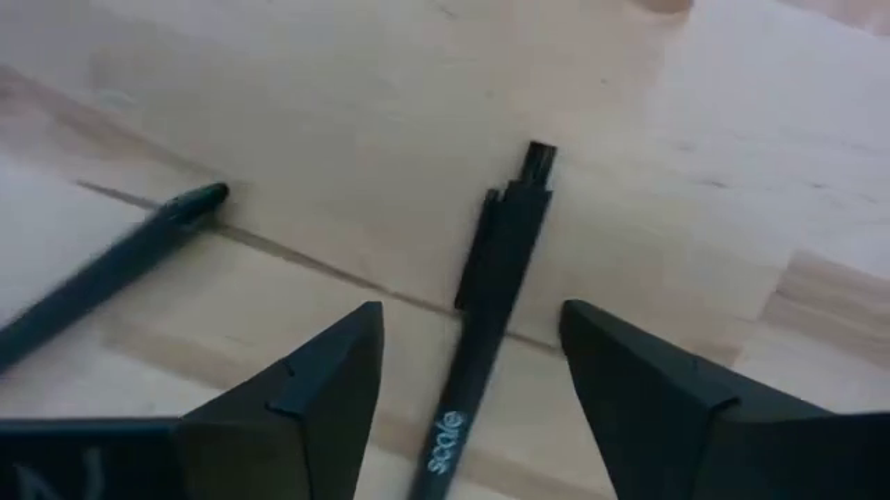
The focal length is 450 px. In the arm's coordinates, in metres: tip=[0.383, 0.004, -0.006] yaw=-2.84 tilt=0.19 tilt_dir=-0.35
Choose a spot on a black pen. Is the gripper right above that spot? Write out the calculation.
Black pen: pixel (487, 297)
Where the gripper would land: (488, 326)
Gap right in the picture ~ -0.001 m
Gap up in the picture ~ 0.008 m
Picture right, in the arm's axes = (cos(yaw), sin(yaw)) = (cos(-2.84), sin(-2.84)) = (-0.955, -0.297)
Picture up, in the arm's axes = (-sin(yaw), cos(yaw)) = (0.297, -0.955)
Move = gap right * picture right + gap up * picture up = -0.001 * (-0.955, -0.297) + 0.008 * (0.297, -0.955) = (0.003, -0.007) m
Target = tip + move = (0.383, 0.004) + (0.003, -0.007) = (0.386, -0.003) m
Length of the move = sqrt(0.003**2 + (-0.007)**2) = 0.008 m
Lined up (within 0.02 m)? 0.008 < 0.02, so yes
